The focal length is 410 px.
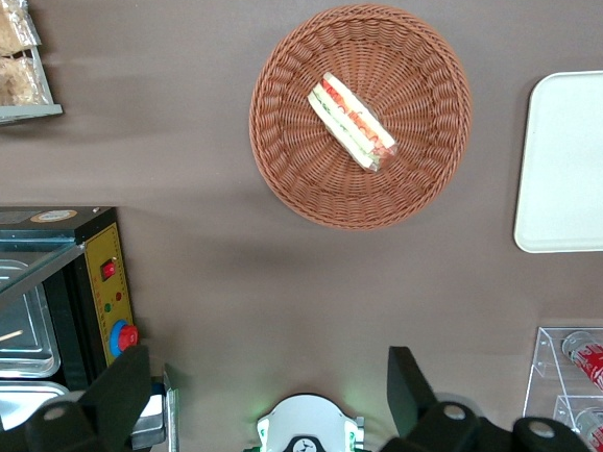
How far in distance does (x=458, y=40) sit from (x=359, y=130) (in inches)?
8.16

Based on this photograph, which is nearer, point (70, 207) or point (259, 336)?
point (70, 207)

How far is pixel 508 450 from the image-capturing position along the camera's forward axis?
3.82 inches

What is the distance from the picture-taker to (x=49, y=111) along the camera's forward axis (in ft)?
1.88

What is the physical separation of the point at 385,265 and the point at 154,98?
1.432 feet

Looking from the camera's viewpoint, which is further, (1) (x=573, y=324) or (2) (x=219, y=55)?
(1) (x=573, y=324)

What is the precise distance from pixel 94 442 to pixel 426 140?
0.56 metres

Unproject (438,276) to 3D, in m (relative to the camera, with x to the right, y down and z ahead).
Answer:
(0.223, 0.082, 0.657)

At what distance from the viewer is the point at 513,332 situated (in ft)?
2.24

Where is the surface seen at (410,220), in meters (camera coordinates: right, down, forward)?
(0.170, -0.009, 0.629)

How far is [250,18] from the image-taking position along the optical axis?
21.65 inches

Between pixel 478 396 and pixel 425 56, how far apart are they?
23.20 inches

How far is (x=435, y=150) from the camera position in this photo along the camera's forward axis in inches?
22.26

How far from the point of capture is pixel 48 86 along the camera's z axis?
574 mm

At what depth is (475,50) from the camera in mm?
547

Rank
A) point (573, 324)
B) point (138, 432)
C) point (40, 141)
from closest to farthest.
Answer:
point (40, 141) < point (573, 324) < point (138, 432)

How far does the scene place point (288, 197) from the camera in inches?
22.54

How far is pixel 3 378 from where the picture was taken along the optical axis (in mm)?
638

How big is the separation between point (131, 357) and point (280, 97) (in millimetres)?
483

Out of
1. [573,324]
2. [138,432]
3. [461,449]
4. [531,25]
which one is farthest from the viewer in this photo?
[138,432]

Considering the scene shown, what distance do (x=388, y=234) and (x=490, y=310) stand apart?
222mm

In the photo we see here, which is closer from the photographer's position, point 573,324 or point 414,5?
point 414,5

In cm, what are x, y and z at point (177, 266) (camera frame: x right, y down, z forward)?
(-20.7, 6.7, 67.7)
